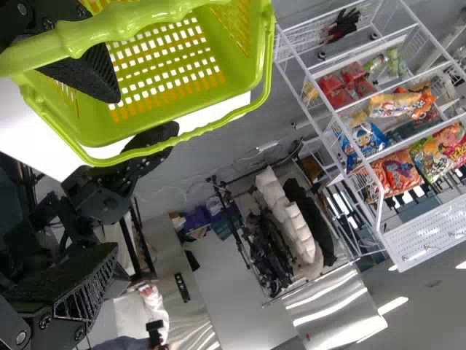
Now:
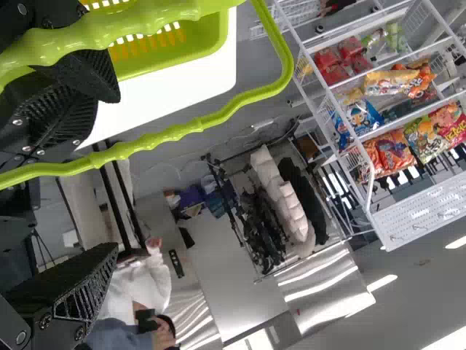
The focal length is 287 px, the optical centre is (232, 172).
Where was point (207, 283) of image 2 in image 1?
[213, 307]
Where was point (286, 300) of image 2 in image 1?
[295, 324]
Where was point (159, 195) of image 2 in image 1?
[165, 218]
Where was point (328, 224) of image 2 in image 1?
[336, 244]
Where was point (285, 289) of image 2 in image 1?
[293, 312]
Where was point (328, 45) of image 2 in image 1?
[332, 70]
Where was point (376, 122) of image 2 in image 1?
[382, 143]
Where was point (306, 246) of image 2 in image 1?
[314, 267]
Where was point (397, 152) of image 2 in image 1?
[404, 172]
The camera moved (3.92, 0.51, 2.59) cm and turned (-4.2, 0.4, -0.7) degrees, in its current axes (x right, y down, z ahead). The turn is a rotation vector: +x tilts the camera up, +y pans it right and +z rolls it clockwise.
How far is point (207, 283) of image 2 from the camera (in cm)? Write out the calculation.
Same point in image 1: (213, 307)
Lens distortion: small
Corrected for the turn = (213, 307) rotated by (4.2, -0.4, 0.7) degrees = (210, 282)
Disparity in x = 210 - 207 = 3 px, too small to triangulate
Depth by eye: about 483.1 cm
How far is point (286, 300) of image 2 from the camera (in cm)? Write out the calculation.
Same point in image 1: (295, 324)
Lens distortion: small
Corrected for the turn = (295, 324) rotated by (4.2, -0.4, 0.7) degrees = (289, 299)
Disparity in x = 289 - 286 = 3 px, too small to triangulate
Depth by eye: about 351.0 cm
